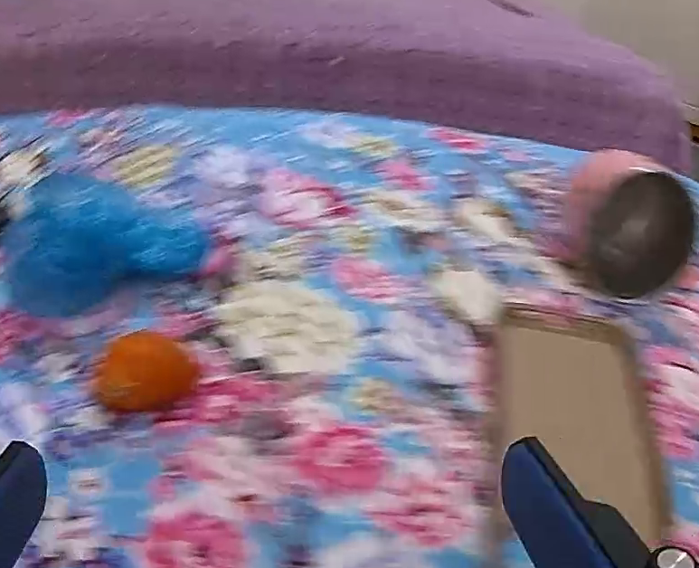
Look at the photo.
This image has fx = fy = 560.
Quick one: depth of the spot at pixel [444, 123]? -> ~36.8 inches.
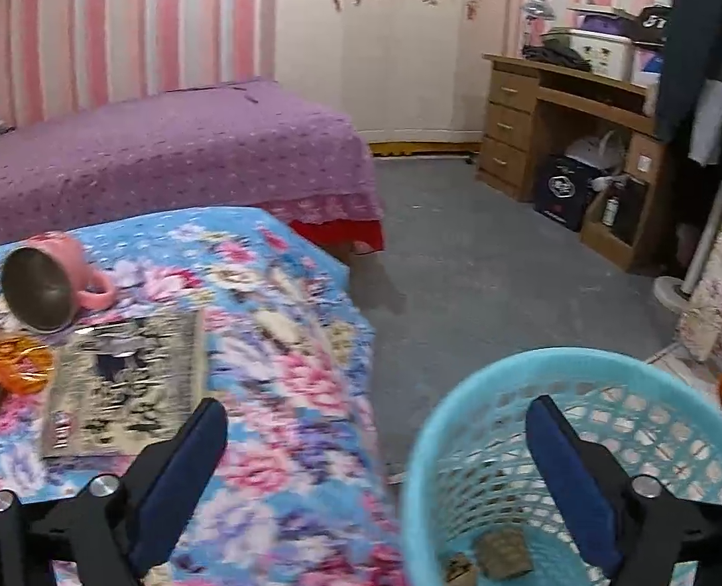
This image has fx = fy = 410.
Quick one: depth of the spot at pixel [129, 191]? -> ~33.3 inches.
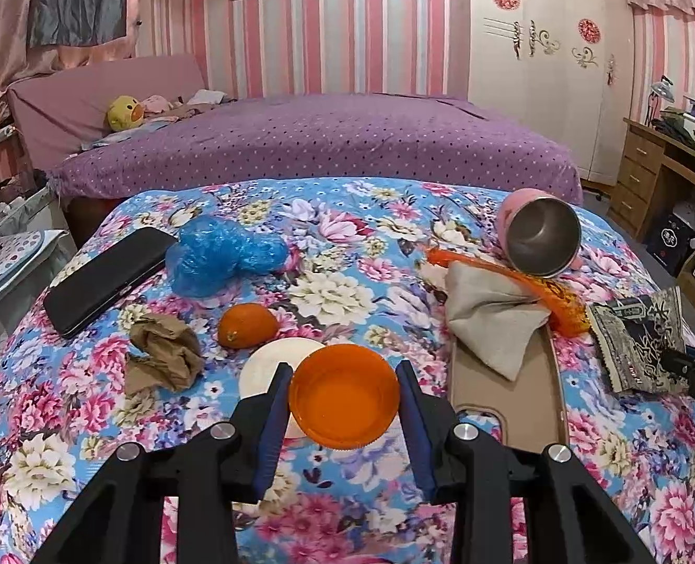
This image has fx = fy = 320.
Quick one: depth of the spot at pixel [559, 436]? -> ~5.4 inches.
